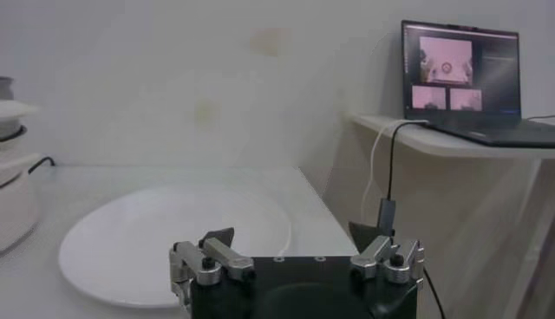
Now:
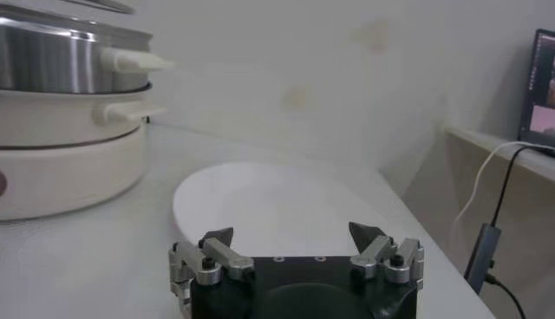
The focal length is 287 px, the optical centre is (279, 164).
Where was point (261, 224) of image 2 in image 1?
[166, 246]
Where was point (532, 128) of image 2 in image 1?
[414, 106]
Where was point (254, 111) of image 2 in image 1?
[166, 133]
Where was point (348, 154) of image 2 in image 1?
[267, 158]
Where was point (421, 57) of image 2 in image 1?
[312, 57]
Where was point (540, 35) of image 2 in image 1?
[405, 25]
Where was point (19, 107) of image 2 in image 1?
out of view
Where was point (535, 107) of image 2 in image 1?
[413, 86]
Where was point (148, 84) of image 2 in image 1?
[21, 129]
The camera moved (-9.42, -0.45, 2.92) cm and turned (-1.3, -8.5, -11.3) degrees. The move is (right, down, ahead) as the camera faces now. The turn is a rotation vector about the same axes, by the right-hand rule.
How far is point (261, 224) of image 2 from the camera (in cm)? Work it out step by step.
Match in image 1: (166, 246)
Lens distortion: small
With the camera's turn undone = (166, 246) rotated by (1.3, 8.5, 11.3) degrees = (201, 217)
Disparity in x = 201 - 261 = -60 px
Pixels from centre = 201 - 279 = -78 px
Depth = (focal length × move right - pixels from centre × move ahead) / disparity = (287 × (-9.42) - (-78) × 2.92) / (-60) = (-2703.54 - (-227.76)) / (-60) = -2475.78 / (-60) = 41.3 cm
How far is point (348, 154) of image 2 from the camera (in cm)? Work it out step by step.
Match in image 1: (267, 158)
Lens distortion: small
With the camera's turn undone = (267, 158) rotated by (1.3, 8.5, 11.3) degrees = (311, 153)
Disparity in x = 311 - 348 = -37 px
Pixels from centre = 311 - 279 = 32 px
Depth = (focal length × move right - pixels from centre × move ahead) / disparity = (287 × (-9.42) - 32 × 2.92) / (-37) = (-2703.54 - 93.44) / (-37) = -2796.98 / (-37) = 75.6 cm
